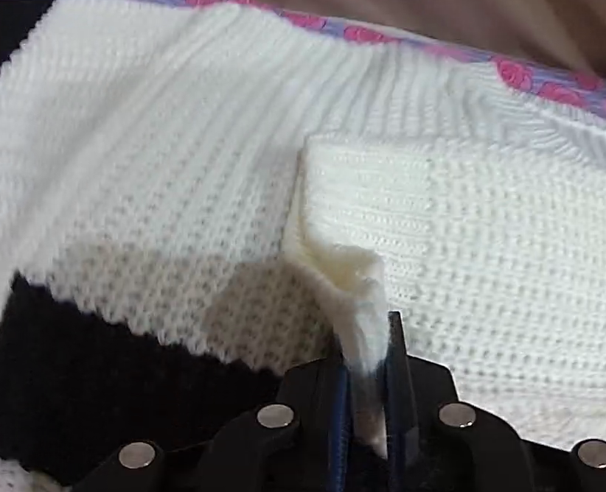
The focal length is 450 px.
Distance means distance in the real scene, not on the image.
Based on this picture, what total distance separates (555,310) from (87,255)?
155mm

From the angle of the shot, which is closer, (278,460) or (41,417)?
(278,460)

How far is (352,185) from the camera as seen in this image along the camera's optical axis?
140 millimetres

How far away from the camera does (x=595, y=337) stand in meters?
0.125

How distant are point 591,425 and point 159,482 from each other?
0.126m

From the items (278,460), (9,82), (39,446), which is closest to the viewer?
(278,460)

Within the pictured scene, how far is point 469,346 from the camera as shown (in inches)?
4.78

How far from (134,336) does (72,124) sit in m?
0.093

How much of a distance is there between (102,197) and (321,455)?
4.83 inches

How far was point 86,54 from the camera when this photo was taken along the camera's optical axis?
0.596 feet

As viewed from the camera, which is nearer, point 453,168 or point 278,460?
point 278,460

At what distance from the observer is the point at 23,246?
139mm

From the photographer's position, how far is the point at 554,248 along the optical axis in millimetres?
129

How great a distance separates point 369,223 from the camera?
13.4 centimetres

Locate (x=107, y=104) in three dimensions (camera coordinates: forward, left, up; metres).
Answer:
(0.174, 0.085, 0.058)

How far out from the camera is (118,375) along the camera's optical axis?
129 mm

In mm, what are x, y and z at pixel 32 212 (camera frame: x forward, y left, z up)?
(146, 101, 11)

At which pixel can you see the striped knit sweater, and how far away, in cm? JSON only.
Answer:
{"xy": [515, 234], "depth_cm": 13.0}
